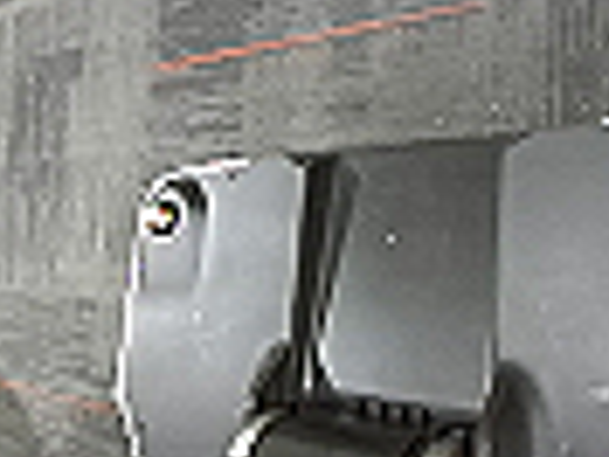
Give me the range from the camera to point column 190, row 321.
64.0cm.
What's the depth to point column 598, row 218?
45.9cm.
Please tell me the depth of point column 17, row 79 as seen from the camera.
134.5cm.
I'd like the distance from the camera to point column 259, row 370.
58.7cm.
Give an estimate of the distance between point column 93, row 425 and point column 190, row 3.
79.5cm.
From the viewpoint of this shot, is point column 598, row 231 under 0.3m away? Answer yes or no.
No.
